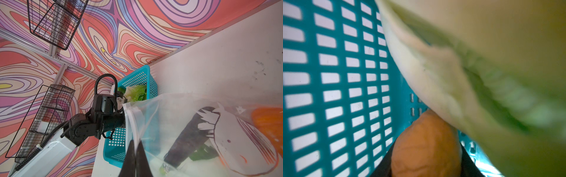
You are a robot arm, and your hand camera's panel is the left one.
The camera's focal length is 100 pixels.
real distance the surface at 223,63 to the surface at 29,128: 90.7 cm.
depth of the surface at 239,69: 27.3 cm.
depth of the surface at 189,41: 44.4 cm.
sensor-to-surface at 29,128 distance: 52.5 cm.
front-most of the surface at 223,63, the surface at 123,31: The surface at 223,63.
the surface at 117,57 camera depth: 62.1 cm.
the surface at 210,7 depth (from camera): 33.2 cm.
